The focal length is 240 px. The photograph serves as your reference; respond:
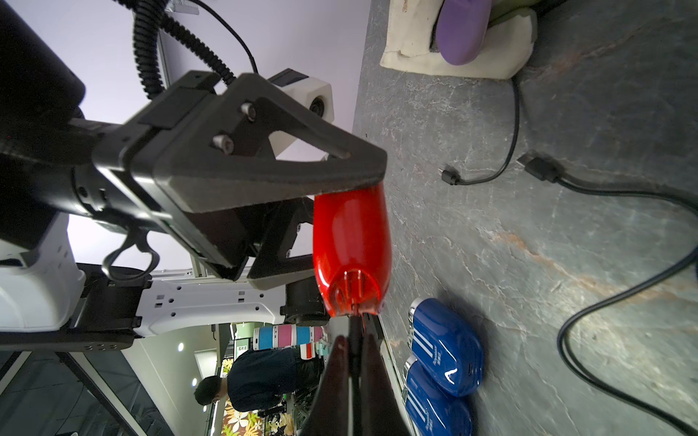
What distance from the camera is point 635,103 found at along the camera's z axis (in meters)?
0.108

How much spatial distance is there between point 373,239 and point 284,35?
0.521 meters

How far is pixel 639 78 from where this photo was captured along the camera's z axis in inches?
4.20

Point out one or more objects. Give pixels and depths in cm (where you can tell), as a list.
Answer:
- glossy red shell (351, 249): 8.6 cm
- thin black plug (355, 328)

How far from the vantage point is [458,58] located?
0.615 feet

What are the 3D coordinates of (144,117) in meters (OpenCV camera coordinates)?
(-0.077, -0.033, 0.091)

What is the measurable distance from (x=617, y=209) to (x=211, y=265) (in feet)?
0.665

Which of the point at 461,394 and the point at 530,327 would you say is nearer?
the point at 530,327

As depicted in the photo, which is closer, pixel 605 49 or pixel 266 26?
pixel 605 49

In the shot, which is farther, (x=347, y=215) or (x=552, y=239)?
(x=552, y=239)

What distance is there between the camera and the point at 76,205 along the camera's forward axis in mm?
127

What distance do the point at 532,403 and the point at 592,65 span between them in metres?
0.182

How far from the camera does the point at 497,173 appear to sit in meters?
0.171

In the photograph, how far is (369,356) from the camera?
0.077 metres

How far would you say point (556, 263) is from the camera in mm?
139

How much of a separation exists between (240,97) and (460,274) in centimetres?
20.3

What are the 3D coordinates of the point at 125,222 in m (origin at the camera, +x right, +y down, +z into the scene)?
(-0.115, 0.005, 0.125)

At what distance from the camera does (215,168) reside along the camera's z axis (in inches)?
3.17
